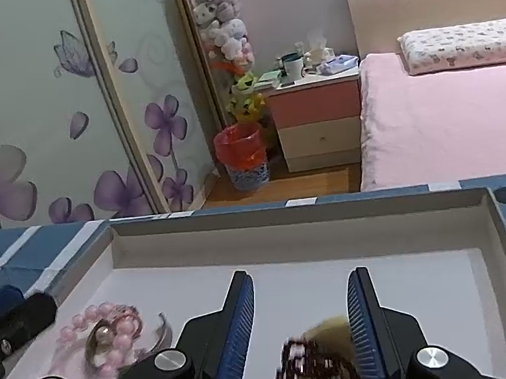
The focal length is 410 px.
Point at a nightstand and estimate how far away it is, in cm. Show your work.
Pixel: (318, 109)
Endpoints: (310, 75), (325, 167)
Apparent size = √((325 − 310)² + (167 − 75)²) = 93 px
Real size ≈ 45.4 cm
Depth = focal length × real size ÷ apparent size = 410 × 45.4 ÷ 93 = 200.2 cm
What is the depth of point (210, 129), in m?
2.23
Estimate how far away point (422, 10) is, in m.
1.83
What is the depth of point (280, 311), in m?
0.25
